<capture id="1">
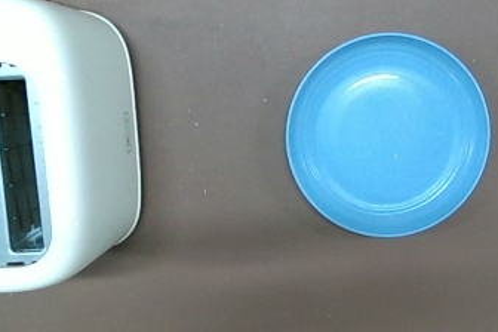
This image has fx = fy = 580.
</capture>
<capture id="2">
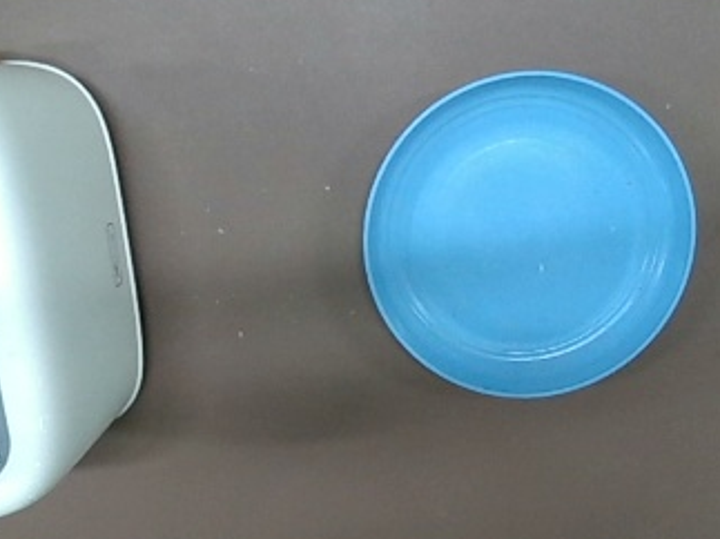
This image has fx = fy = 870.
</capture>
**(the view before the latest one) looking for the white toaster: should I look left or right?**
Left.

